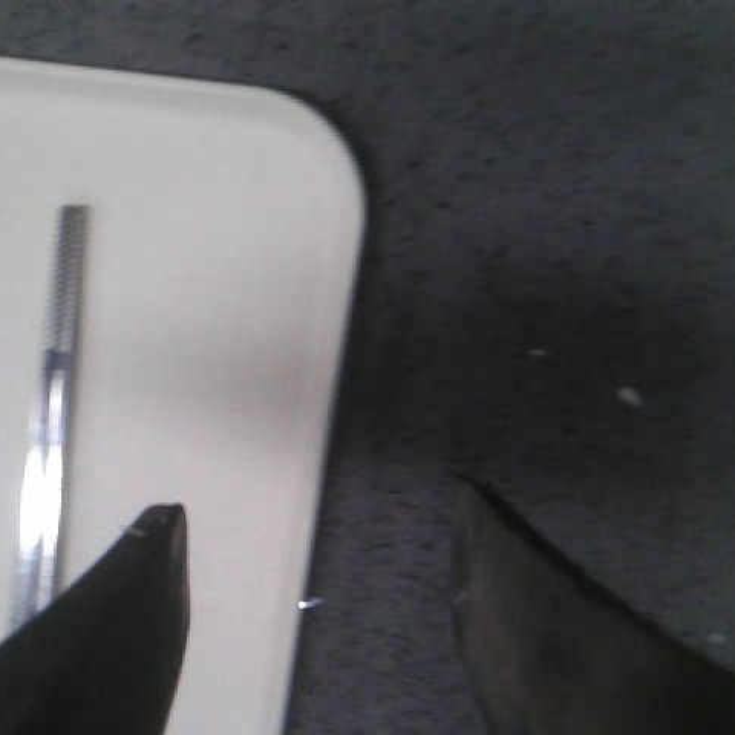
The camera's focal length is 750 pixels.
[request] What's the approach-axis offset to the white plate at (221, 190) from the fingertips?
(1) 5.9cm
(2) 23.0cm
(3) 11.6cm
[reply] 3
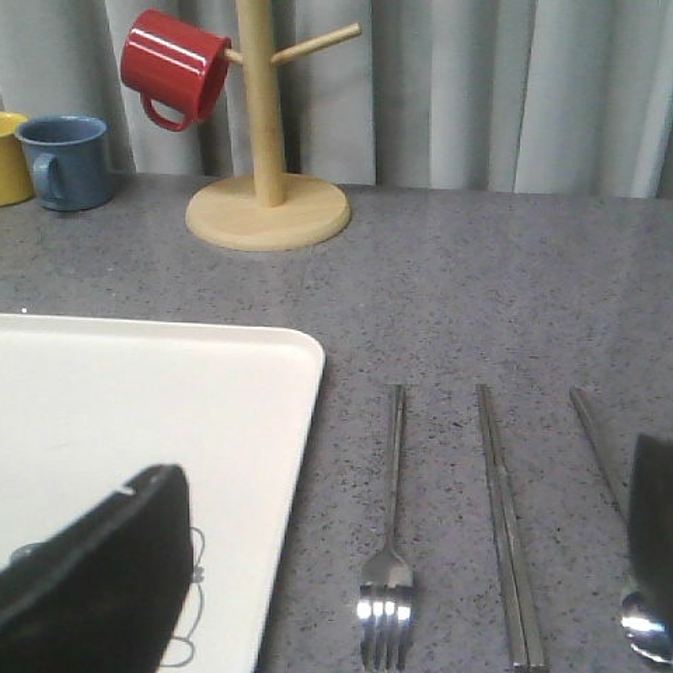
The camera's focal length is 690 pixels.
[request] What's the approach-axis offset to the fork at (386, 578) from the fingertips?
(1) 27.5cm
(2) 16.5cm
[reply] 2
